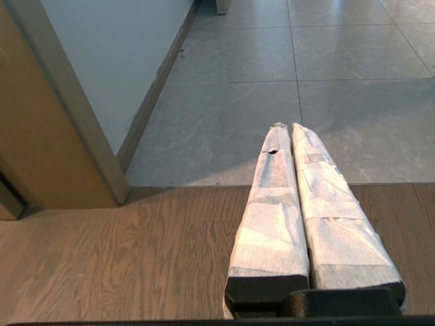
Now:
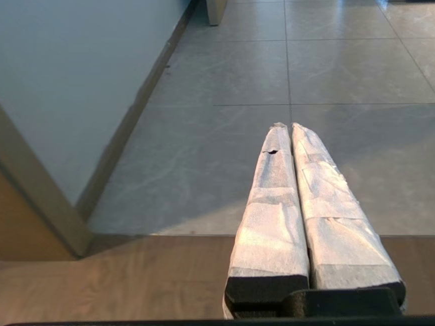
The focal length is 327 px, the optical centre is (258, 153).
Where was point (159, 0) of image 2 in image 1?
out of view
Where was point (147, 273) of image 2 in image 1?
[181, 215]
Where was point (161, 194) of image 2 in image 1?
[187, 155]
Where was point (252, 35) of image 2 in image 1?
[257, 23]
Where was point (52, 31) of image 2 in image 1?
[96, 6]
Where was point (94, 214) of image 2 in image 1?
[129, 171]
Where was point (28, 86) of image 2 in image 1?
[80, 50]
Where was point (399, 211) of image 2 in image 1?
[398, 164]
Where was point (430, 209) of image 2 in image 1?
[424, 162]
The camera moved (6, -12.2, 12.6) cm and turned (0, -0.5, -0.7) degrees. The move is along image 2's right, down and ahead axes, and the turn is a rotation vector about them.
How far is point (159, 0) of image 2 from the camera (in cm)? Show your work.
Same point in image 1: out of view, so can't triangulate
Depth: about 151.8 cm
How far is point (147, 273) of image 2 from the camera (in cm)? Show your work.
Same point in image 1: (181, 215)
Lens distortion: small
With the camera's turn undone = (181, 215) rotated by (0, 0.5, 0.7) degrees = (183, 214)
Shift in y = 214 - 273 = -59 px
Pixels from centre = 214 - 153 = 61 px
Depth = (focal length * move down - pixels from centre * move ahead) / shift = (327 * (-12.2) - 61 * 12.6) / (-59) = (-3989.4 - 768.6) / (-59) = -4758 / (-59) = 80.6 cm
